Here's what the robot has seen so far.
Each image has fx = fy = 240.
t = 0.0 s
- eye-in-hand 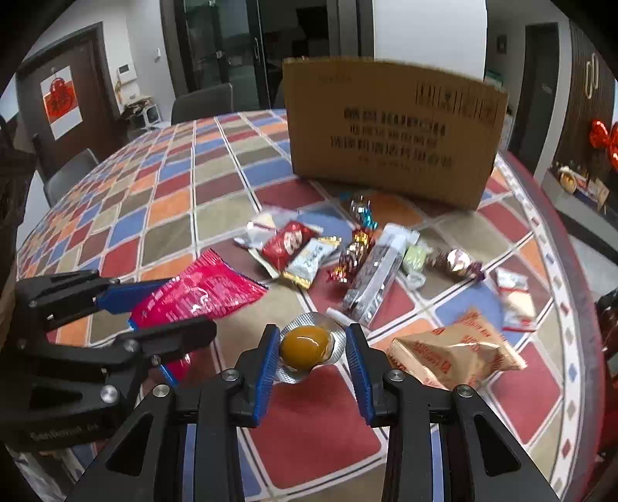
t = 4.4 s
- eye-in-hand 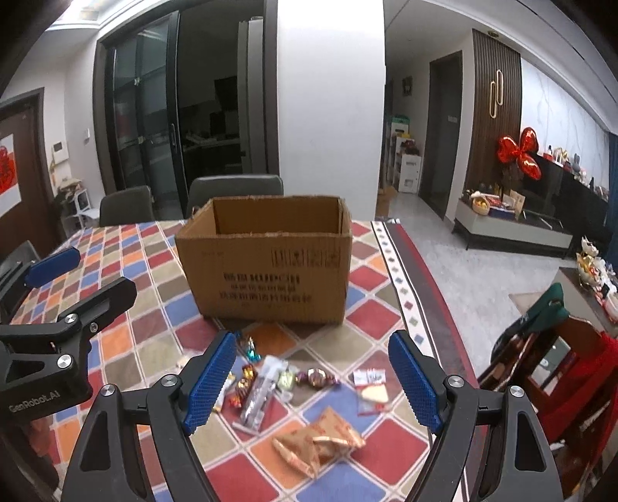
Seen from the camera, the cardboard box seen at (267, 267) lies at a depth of 29.1 cm.
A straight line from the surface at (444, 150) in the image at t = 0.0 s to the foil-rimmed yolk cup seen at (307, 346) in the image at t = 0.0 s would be 21.8 cm long.
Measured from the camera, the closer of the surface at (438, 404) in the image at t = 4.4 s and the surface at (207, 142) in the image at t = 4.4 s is the surface at (438, 404) in the image at t = 4.4 s.
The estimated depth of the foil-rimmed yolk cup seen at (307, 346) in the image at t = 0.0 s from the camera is 10.3 cm.
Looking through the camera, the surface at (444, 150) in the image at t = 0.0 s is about 18.9 cm away.
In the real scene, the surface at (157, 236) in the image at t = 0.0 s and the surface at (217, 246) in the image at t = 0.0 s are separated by 9.7 cm, point to point.
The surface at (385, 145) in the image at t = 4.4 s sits 342.6 cm from the camera.
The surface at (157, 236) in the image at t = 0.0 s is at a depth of 23.9 cm.
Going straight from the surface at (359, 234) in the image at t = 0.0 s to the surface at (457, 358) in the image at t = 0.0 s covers 12.7 cm.
